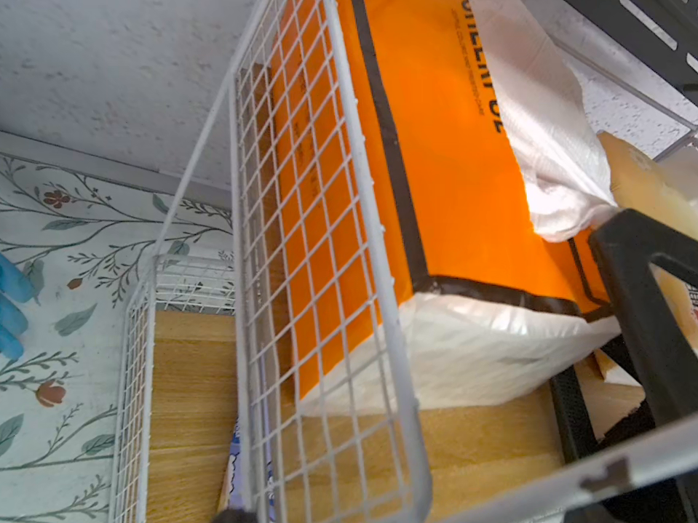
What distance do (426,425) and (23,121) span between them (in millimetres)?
437

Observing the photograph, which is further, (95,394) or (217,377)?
(217,377)

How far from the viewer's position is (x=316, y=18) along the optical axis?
0.163 m

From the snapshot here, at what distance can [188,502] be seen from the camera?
34.7cm

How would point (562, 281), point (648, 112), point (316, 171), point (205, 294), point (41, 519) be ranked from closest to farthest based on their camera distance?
point (562, 281), point (316, 171), point (41, 519), point (205, 294), point (648, 112)

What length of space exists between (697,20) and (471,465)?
314 millimetres

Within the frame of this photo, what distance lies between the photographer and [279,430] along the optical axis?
14.5 centimetres

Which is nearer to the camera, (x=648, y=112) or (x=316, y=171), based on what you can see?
(x=316, y=171)

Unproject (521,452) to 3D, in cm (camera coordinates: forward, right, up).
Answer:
(18.6, 6.9, -7.1)

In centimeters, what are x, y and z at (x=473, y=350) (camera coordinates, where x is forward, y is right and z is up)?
(12.9, 3.4, -2.3)

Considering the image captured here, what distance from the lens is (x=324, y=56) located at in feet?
0.507

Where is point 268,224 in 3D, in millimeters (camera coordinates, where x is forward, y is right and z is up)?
(177, -27, 12)

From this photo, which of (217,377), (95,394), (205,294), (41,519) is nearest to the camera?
(41,519)

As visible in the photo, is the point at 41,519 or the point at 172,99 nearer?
the point at 41,519

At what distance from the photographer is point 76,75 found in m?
0.422

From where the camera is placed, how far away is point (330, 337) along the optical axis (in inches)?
5.09

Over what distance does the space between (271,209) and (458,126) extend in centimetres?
7.4

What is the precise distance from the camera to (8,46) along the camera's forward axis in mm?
399

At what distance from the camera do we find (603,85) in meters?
0.460

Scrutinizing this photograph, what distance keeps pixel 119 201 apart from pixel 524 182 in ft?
1.288

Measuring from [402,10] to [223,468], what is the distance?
0.317 meters

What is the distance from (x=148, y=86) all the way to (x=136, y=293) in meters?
0.161

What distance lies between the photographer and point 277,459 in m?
0.140
